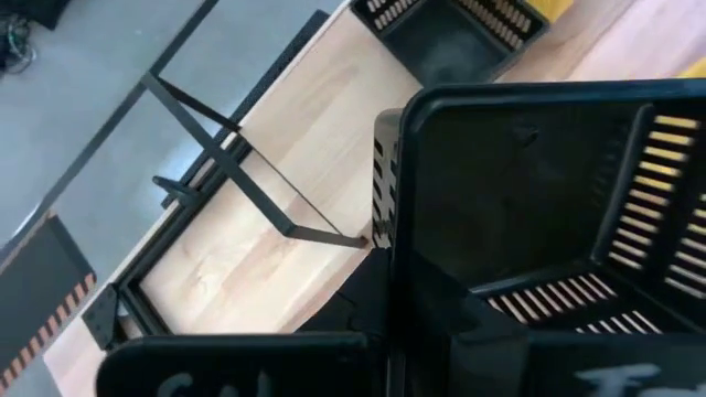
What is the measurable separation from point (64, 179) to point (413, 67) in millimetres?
2052

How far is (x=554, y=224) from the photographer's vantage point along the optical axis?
0.177 metres

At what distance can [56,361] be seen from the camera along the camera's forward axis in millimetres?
503

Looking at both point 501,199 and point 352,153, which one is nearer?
point 501,199

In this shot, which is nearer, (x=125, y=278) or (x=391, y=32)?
(x=391, y=32)

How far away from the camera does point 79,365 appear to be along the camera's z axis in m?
0.486

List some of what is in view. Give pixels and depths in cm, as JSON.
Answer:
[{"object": "held basket", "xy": [552, 222], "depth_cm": 17.6}]

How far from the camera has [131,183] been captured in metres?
1.629

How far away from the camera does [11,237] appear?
5.916ft

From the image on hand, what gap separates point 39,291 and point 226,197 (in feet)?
6.064

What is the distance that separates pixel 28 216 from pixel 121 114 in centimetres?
72.9

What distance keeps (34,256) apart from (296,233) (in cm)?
214.4

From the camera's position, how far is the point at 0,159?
6.395ft

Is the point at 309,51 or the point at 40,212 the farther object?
the point at 40,212

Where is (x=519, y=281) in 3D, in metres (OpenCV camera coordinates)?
(0.083, 0.041, 0.182)

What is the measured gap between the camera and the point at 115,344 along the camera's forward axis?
1.502 ft

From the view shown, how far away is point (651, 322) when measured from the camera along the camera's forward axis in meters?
0.161

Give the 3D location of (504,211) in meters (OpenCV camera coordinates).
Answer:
(0.068, 0.004, 0.164)
